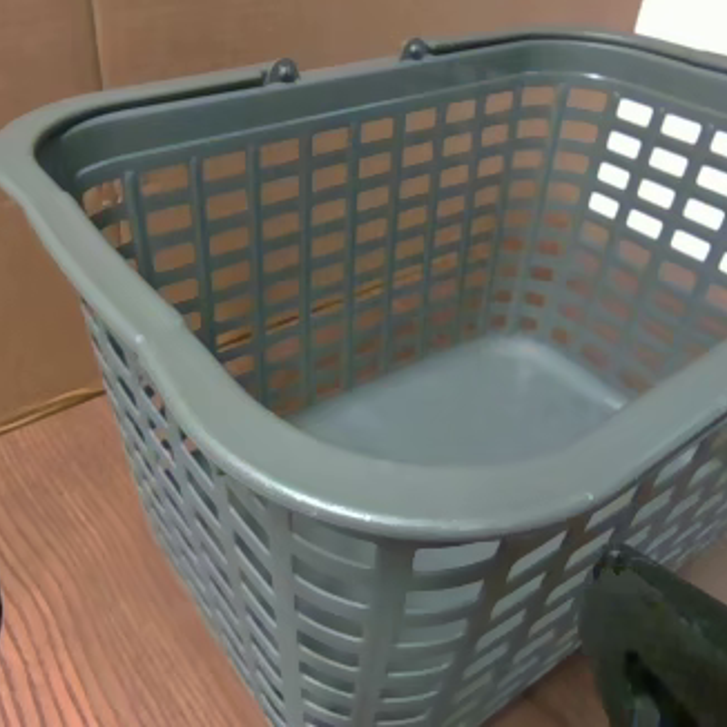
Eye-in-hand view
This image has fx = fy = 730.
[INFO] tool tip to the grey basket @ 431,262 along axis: 42.1 centimeters
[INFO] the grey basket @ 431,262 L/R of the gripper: right
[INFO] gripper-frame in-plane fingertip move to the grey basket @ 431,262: right 10.4 centimeters, then down 11.7 centimeters
